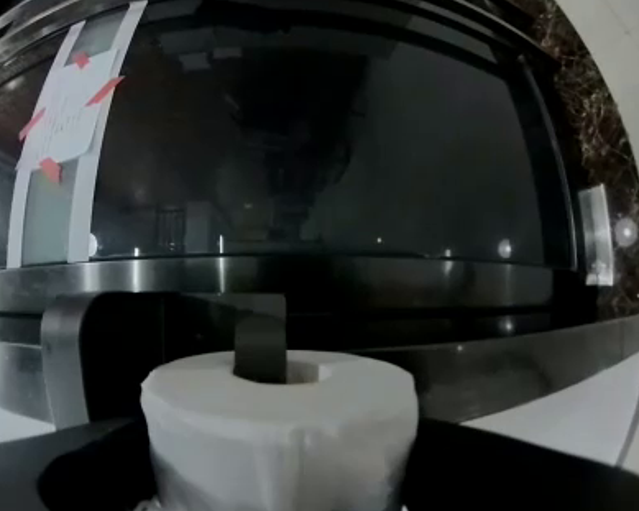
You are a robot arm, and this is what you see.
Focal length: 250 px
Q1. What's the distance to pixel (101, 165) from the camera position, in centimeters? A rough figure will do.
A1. About 36 cm

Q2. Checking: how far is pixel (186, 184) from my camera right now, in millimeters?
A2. About 384 mm

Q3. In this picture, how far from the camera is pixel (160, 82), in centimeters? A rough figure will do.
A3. About 40 cm

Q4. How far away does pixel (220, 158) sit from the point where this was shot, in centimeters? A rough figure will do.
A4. About 40 cm

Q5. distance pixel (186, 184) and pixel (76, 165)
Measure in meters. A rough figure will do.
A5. About 0.26 m

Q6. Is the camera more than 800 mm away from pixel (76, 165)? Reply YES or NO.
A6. NO

